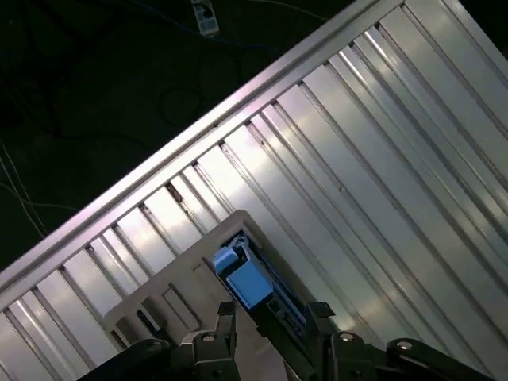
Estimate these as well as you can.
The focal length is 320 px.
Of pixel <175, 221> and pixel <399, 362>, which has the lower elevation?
pixel <175, 221>
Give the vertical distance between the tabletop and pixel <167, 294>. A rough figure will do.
17 mm
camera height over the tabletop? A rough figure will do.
371 mm
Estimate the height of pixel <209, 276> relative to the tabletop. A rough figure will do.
18 mm
